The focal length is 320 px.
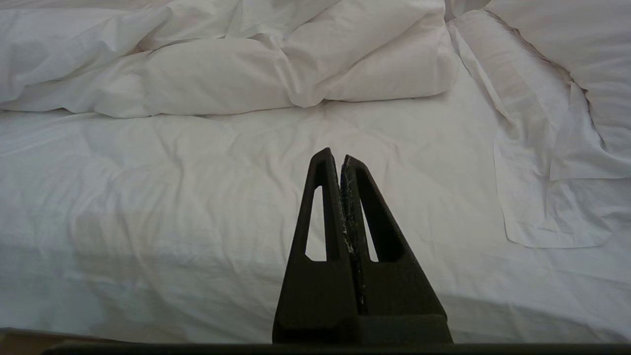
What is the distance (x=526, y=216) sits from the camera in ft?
1.429

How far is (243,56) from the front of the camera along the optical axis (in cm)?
57.3

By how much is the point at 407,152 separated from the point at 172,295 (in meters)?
0.416

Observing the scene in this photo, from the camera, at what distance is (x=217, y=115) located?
61.7 cm

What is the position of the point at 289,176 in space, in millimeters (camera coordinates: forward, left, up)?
(488, 41, 4)

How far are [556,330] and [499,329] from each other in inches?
2.49

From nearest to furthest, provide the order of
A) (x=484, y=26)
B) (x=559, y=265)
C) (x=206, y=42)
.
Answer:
1. (x=559, y=265)
2. (x=206, y=42)
3. (x=484, y=26)

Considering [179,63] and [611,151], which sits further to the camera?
[179,63]

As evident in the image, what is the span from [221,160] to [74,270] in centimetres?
25.4

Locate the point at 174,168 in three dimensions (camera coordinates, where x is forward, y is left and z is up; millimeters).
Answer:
(498, 223, 18)

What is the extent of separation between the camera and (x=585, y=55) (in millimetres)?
479

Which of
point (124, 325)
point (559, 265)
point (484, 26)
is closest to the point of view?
point (559, 265)

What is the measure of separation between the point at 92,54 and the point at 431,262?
2.163 feet

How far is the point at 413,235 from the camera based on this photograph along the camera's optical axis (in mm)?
415

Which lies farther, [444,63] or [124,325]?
[444,63]

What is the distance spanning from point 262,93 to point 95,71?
30.8 cm

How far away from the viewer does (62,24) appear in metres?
0.563

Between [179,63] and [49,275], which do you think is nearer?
[49,275]

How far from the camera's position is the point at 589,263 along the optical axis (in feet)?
1.280

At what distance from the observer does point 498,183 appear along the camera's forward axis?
47.4 cm

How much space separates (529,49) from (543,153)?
0.931ft

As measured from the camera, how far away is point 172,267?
42.3 centimetres

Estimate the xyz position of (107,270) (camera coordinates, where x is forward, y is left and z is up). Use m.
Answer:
(0.439, 0.289, -0.125)
